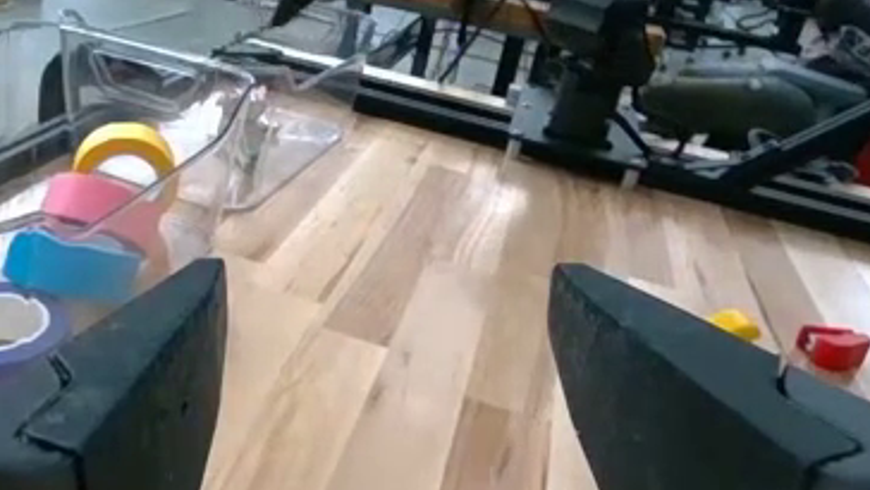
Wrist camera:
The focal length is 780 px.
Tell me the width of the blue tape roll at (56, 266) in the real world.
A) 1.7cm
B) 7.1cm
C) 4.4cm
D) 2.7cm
D)
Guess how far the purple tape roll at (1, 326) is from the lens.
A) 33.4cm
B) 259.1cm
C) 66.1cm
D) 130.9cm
A)
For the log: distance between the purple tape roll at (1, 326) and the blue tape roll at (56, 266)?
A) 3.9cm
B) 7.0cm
A)
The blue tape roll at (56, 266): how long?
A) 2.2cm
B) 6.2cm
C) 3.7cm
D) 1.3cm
B)
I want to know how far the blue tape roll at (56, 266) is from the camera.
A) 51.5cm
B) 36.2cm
B)
